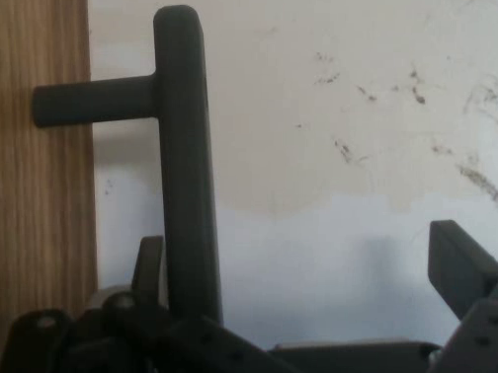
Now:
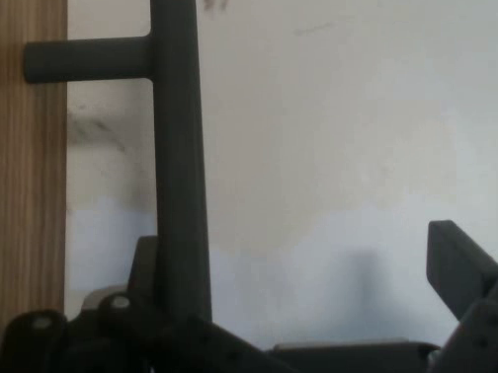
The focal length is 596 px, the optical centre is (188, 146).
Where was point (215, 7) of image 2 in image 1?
out of view
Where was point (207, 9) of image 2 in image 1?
out of view
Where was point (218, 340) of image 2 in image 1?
on the gripper
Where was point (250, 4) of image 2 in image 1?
out of view
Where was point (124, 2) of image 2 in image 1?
out of view
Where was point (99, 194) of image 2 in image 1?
out of view
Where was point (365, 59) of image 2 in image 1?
out of view
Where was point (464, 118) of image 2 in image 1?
out of view
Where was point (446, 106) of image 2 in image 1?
out of view
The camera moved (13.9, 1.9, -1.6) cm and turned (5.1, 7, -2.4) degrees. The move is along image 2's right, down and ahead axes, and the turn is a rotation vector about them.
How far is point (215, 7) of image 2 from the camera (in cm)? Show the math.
Same point in image 1: out of view, so can't triangulate
Depth ≈ 26.4 cm
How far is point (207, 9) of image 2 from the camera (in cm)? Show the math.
Same point in image 1: out of view, so can't triangulate
Depth ≈ 26.4 cm
